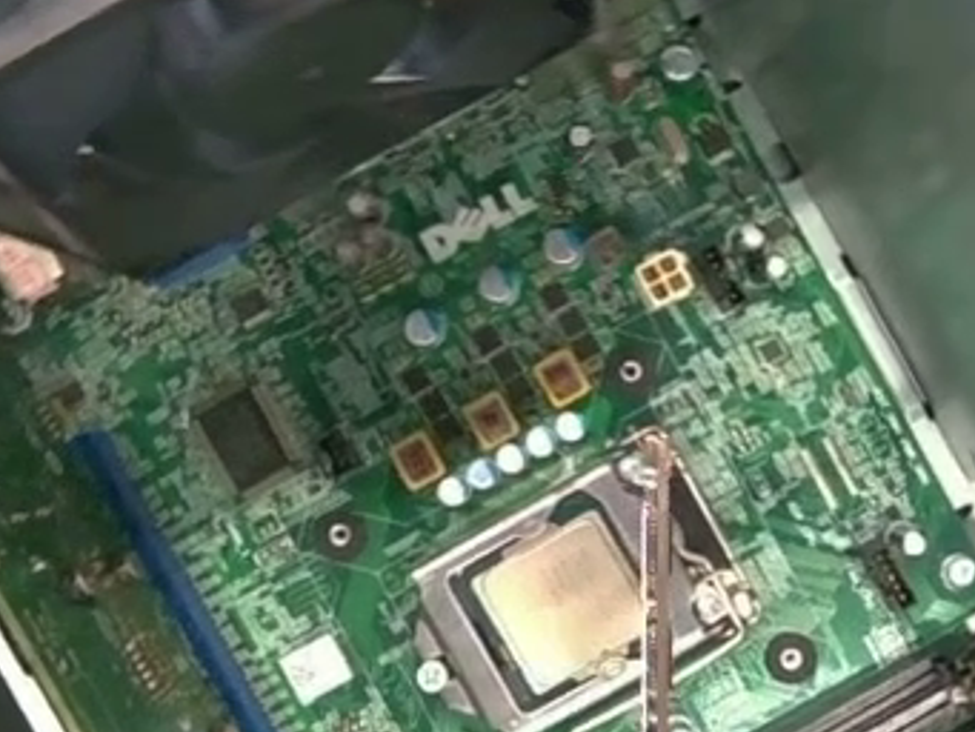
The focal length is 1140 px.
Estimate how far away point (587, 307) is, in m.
0.258
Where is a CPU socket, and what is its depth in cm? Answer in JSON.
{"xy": [536, 610], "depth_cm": 25.2}
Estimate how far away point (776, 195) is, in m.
0.259
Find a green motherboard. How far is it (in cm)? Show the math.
Pixel: (324, 458)
Opposite edges: (15, 646), (805, 220)
Size in the image = sqrt((805 - 15)**2 + (646 - 220)**2) = 898 px
True size ~ 18.3 cm
Distance from the camera = focal length * true size / size in the image = 1140 * 18.3 / 898 = 23.2 cm
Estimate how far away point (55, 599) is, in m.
0.199
